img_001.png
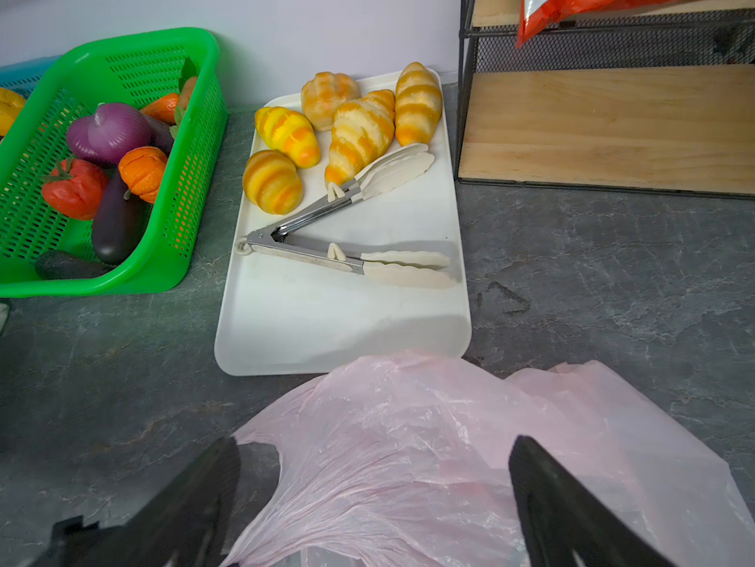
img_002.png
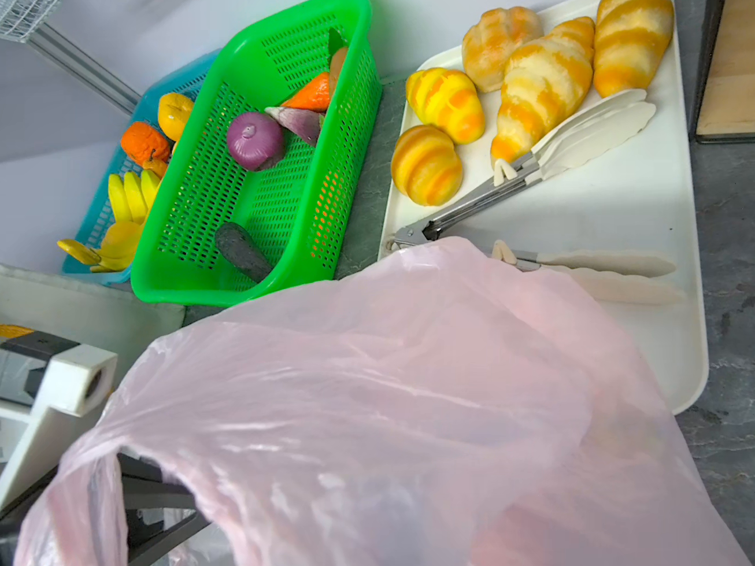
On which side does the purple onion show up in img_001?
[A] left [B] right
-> [A] left
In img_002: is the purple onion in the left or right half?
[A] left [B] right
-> [A] left
